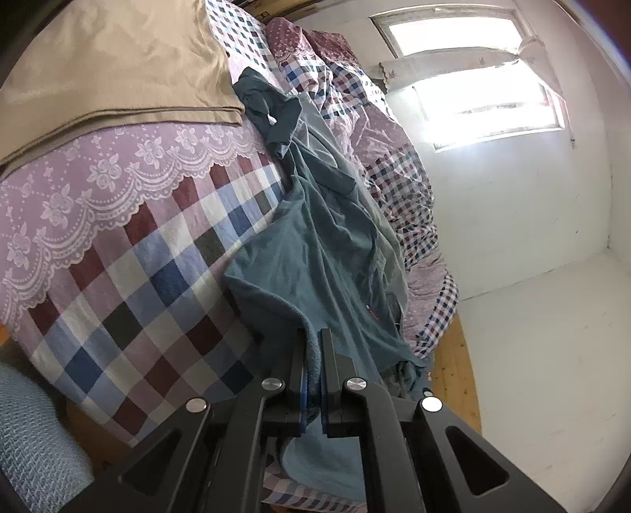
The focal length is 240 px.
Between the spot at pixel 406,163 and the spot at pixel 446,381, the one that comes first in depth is the spot at pixel 406,163.
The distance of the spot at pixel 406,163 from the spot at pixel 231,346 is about 1011 millimeters.
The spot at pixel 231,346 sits 190 millimeters from the camera.
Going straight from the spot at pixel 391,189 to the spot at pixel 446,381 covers 1131 millimeters.
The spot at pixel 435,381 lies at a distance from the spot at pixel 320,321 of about 1304 millimeters.
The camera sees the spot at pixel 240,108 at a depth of 217 millimeters.
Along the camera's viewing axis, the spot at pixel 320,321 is 316 millimeters out.
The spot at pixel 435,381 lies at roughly 1220 millimeters from the camera.
